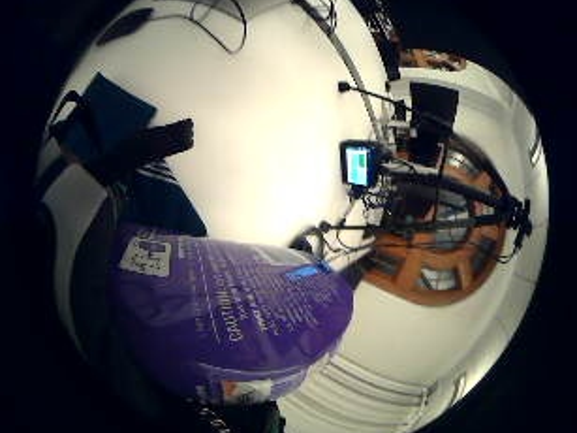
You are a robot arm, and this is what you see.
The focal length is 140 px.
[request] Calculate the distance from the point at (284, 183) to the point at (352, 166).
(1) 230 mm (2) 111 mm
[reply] (1)
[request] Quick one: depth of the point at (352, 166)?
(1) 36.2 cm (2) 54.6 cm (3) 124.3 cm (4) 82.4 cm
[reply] (1)
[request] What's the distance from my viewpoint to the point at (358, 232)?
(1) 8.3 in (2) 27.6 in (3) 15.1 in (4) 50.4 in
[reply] (2)
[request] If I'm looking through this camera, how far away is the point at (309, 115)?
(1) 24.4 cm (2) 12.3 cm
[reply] (1)
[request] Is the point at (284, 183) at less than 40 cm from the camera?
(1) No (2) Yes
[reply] (2)
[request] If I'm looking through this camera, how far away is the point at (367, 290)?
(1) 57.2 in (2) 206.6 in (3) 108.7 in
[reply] (1)
